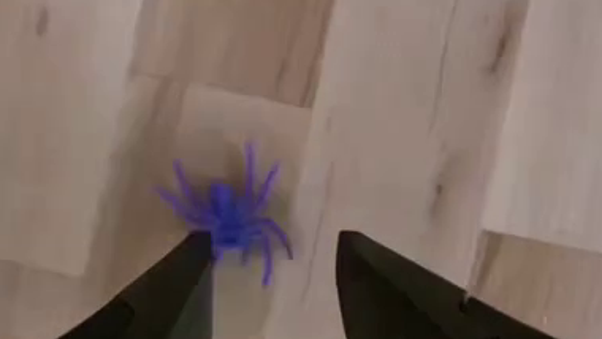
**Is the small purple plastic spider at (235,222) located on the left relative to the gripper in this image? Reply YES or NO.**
YES

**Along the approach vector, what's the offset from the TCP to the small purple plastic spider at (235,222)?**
That'd be 1.1 cm.

